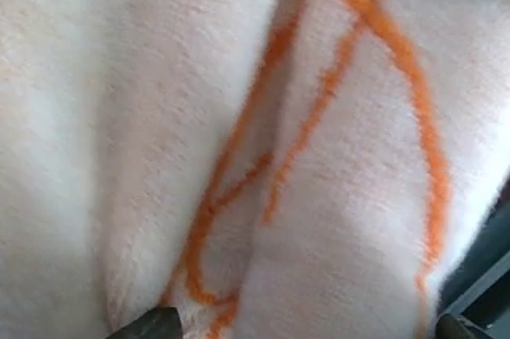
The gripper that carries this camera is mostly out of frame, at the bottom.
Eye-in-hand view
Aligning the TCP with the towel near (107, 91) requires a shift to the left.
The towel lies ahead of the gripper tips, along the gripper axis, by 1.6 cm.
